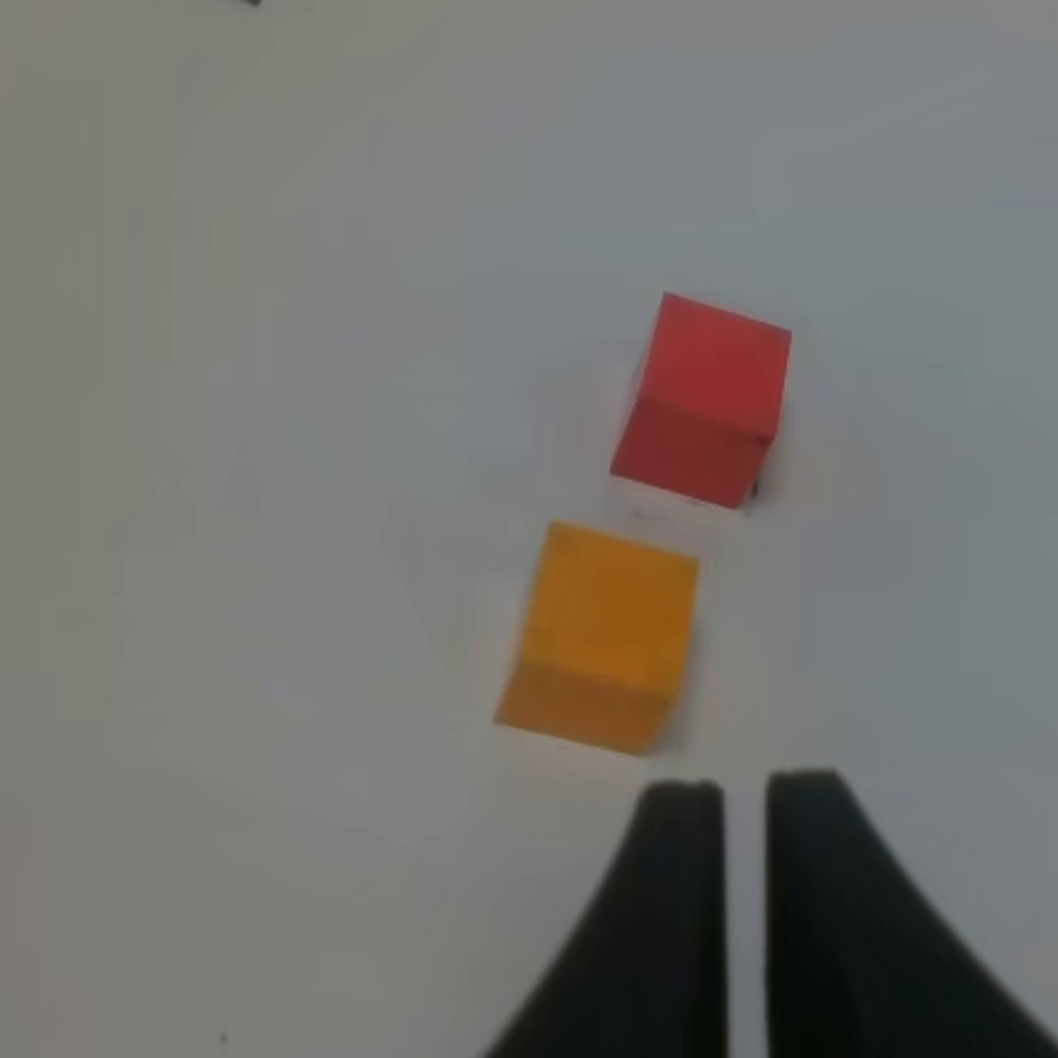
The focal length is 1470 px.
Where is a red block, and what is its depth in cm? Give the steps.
Location: (703, 429)
Edge pixels: (681, 491), (734, 315)
Size in the image = √((734 − 681)² + (491 − 315)²) = 184 px
True size ≈ 5.3 cm
Distance = focal length × true size / size in the image = 1470 × 5.3 / 184 = 42.3 cm
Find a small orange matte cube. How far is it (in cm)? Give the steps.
Location: (611, 613)
Edge pixels: (578, 739), (633, 543)
Size in the image = √((633 − 578)² + (739 − 543)²) = 204 px
True size ≈ 5.2 cm
Distance = focal length × true size / size in the image = 1470 × 5.2 / 204 = 37.5 cm
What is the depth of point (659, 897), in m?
0.095
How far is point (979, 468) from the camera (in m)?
0.471
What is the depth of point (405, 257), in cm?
45.7
